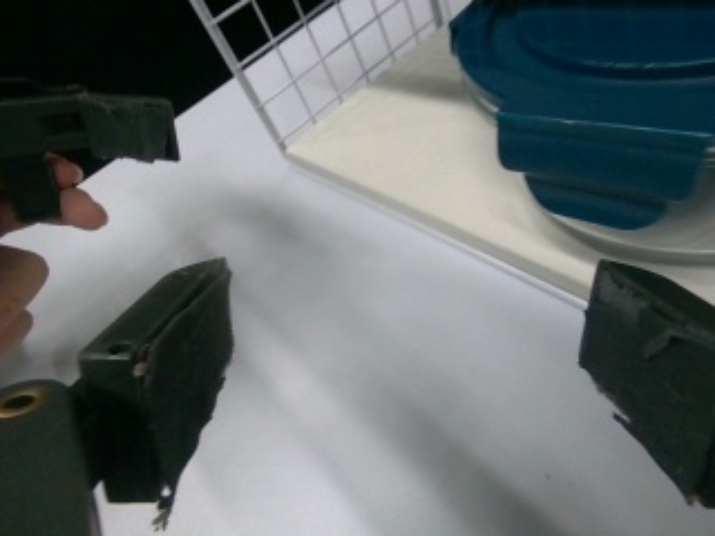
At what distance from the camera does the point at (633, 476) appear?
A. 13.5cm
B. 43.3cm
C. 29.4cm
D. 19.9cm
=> A.
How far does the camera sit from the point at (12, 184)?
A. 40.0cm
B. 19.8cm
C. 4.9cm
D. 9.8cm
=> B.
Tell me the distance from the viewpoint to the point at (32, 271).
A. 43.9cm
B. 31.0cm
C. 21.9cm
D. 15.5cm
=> C.
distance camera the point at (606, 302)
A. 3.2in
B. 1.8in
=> A.
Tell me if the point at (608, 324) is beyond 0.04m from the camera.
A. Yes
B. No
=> A.
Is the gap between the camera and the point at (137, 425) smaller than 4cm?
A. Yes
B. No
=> B.
